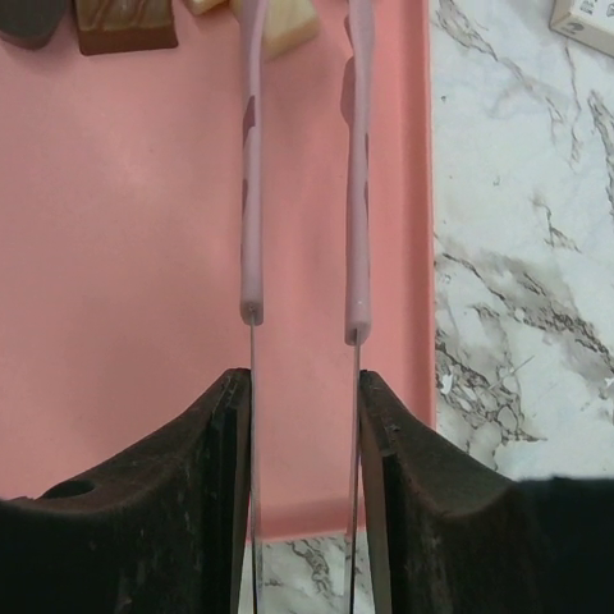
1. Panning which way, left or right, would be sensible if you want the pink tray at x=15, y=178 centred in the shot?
Left
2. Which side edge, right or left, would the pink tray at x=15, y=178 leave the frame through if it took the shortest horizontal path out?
Left
